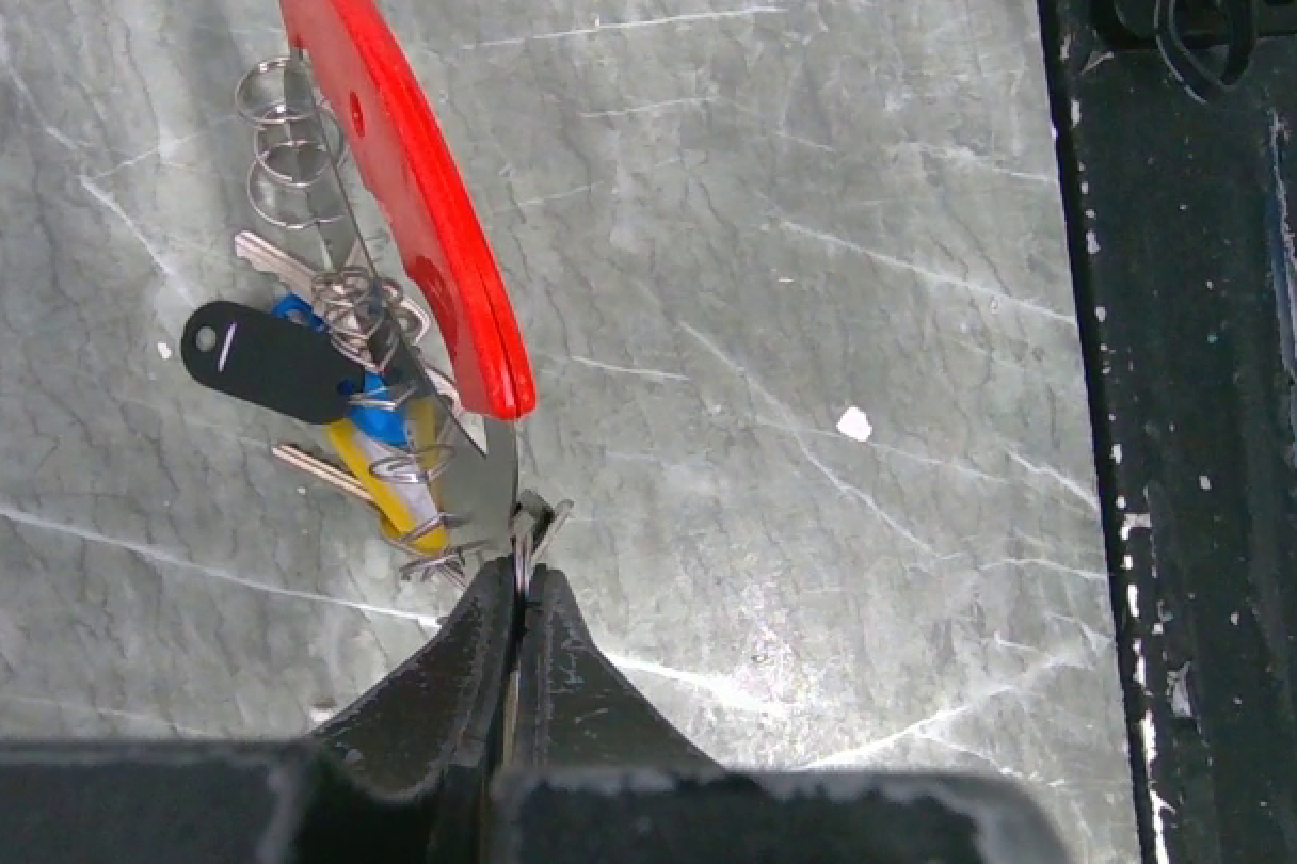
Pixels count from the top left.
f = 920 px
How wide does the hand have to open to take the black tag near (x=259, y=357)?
2.2 cm.

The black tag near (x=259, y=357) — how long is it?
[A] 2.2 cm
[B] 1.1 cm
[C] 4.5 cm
[C]

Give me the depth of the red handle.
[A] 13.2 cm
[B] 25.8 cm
[A]

